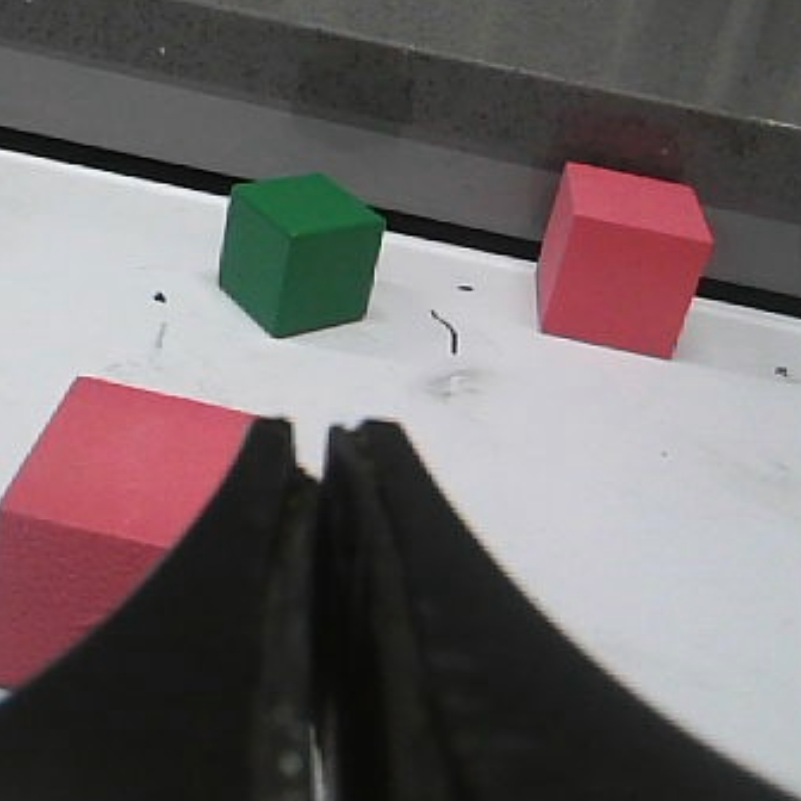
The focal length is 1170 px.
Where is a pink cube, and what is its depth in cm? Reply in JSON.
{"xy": [630, 237], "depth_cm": 49.3}
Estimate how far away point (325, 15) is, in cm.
56.8
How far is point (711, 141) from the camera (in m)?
0.545
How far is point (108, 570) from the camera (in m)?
0.280
